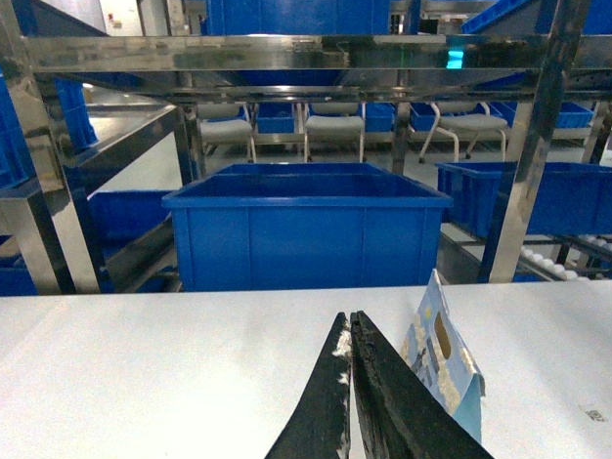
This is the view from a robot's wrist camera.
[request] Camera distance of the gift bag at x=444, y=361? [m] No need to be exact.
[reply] Relative to the camera, the gift bag at x=444, y=361 sits at a depth of 0.31 m.
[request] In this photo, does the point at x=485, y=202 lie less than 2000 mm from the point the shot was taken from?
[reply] yes
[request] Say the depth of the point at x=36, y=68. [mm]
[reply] Along the camera's viewing axis, the point at x=36, y=68 is 485 mm out.
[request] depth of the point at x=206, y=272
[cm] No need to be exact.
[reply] The point at x=206, y=272 sits 67 cm from the camera.
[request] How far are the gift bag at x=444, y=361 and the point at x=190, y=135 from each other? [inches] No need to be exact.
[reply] From the gift bag at x=444, y=361 to the point at x=190, y=135 it is 43 in.
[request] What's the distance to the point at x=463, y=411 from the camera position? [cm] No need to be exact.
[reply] The point at x=463, y=411 has a depth from the camera of 27 cm.
